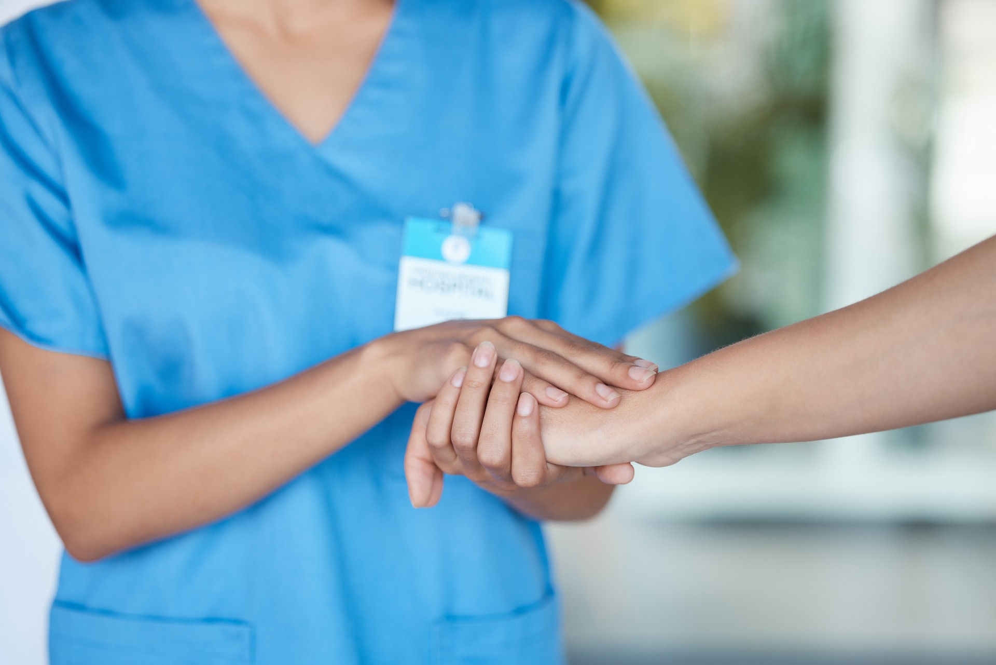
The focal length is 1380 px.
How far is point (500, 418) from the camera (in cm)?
70.5
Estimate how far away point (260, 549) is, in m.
0.772
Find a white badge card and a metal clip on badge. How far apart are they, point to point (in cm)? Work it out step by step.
White badge card: pixel (451, 273), depth ≈ 80.3 cm
Metal clip on badge: pixel (460, 231), depth ≈ 80.6 cm
Gap across the image ≈ 2.5 cm
Depth gap = 80.6 - 80.3 = 0.3 cm
Straight-line distance = √(gap across the image² + depth gap²) = √(2.5² + 0.3²) = 2.5 cm
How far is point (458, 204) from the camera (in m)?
0.817
